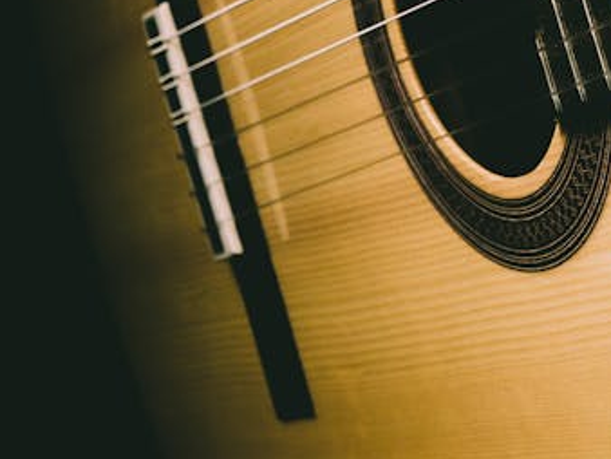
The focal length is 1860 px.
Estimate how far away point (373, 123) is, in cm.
48.2
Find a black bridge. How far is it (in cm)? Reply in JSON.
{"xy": [219, 132], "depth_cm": 52.2}
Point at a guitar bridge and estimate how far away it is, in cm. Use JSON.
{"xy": [192, 131], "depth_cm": 52.4}
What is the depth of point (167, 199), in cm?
55.3
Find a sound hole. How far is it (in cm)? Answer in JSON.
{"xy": [469, 18], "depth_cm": 51.3}
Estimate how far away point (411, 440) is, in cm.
48.8
